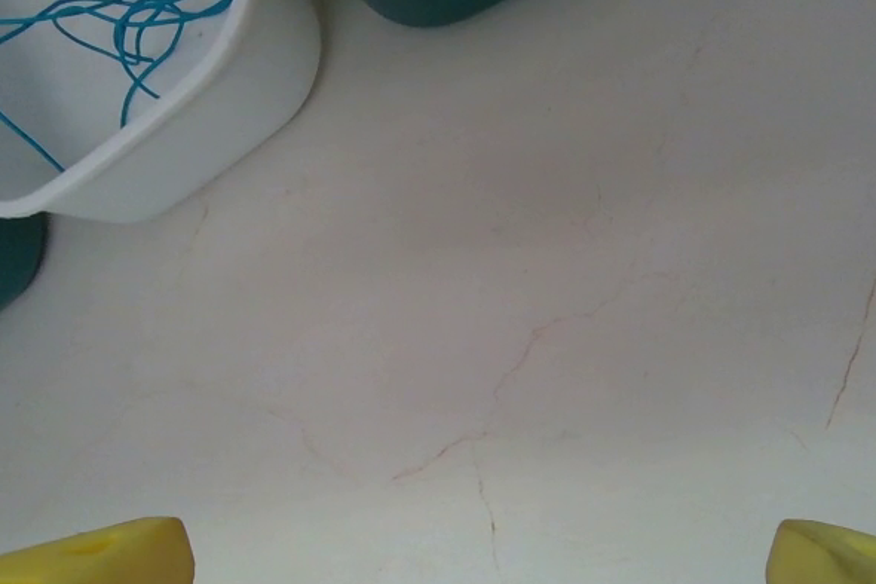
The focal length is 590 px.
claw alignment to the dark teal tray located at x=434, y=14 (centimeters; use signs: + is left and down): (1.7, -8.4)
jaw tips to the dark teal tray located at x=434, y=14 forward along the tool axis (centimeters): 18.1
